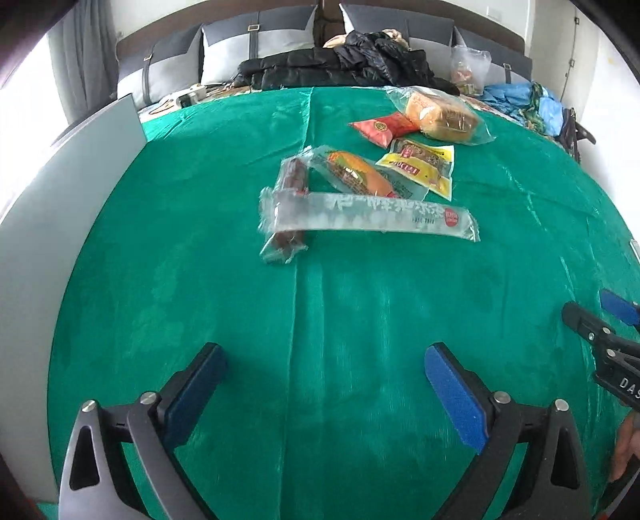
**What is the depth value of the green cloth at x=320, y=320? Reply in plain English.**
Approximately 124 millimetres.

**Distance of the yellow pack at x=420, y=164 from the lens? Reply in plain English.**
194 millimetres from the camera.

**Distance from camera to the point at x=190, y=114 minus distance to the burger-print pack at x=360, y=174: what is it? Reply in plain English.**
Just about 174 millimetres.

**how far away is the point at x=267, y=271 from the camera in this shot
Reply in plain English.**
Close to 141 millimetres.

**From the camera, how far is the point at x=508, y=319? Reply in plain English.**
About 119 millimetres from the camera.

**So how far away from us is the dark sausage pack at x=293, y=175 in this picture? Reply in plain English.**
Around 171 millimetres.

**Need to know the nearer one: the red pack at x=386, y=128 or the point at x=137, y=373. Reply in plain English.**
The point at x=137, y=373 is closer.

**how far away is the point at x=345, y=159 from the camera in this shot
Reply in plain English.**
174 millimetres or so.

